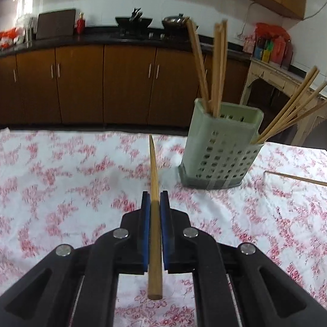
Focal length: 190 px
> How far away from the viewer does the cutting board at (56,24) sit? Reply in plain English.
Approximately 44.8 inches.
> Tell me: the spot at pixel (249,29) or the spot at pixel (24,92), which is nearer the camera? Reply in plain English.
Closer: the spot at pixel (24,92)
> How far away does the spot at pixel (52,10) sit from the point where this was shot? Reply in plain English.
42.0 inches from the camera.
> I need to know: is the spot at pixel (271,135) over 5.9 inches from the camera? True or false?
true
